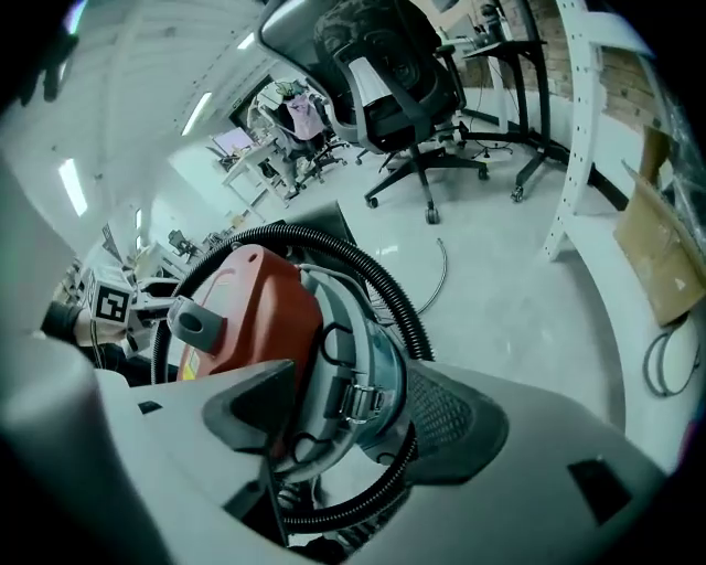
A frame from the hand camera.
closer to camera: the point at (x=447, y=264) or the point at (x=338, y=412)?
The point at (x=338, y=412).
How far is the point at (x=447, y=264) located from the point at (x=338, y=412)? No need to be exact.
539 millimetres.
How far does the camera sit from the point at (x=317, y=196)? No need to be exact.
1547 millimetres.
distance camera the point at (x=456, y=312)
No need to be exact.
422 millimetres.
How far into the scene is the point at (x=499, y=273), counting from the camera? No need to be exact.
407 millimetres.
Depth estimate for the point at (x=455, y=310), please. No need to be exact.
427 millimetres.
